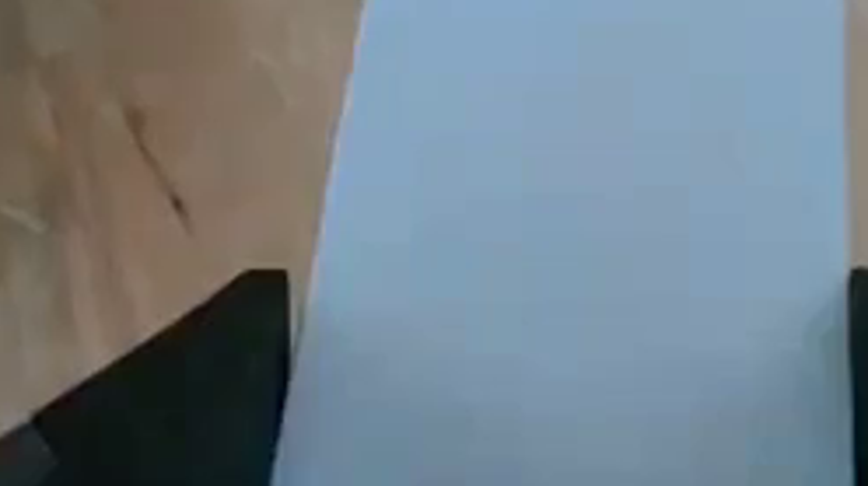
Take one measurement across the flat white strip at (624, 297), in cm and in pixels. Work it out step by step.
Actual size ≈ 4.8 cm
Endpoints: (306, 297), (845, 297)
Size in pixels = 845 - 306 = 539 px
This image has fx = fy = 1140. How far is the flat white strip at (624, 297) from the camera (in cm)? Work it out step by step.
Distance from the camera = focal length · actual size / size in pixels = 1140 · 4.8 / 539 = 10.2 cm
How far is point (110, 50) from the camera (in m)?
0.197
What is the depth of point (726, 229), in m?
0.103
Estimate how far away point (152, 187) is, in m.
0.181
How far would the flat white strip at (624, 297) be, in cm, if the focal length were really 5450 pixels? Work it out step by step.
Distance from the camera = focal length · actual size / size in pixels = 5450 · 4.8 / 539 = 48.5 cm
